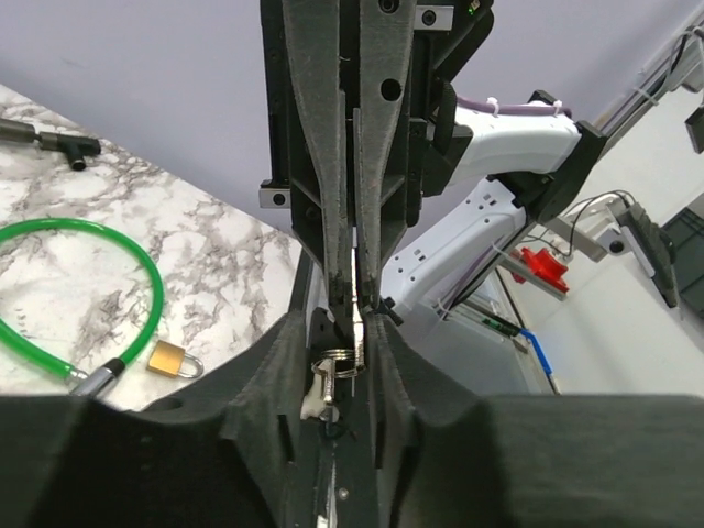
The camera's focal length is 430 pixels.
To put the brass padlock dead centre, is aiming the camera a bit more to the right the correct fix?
no

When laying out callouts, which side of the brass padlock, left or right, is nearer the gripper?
right

